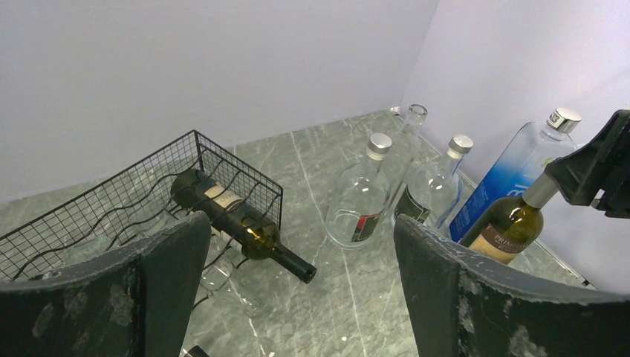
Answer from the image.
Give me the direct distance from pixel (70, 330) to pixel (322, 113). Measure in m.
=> 0.811m.
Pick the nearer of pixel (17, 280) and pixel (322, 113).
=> Pixel (17, 280).
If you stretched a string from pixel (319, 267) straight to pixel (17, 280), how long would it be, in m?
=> 0.469m.
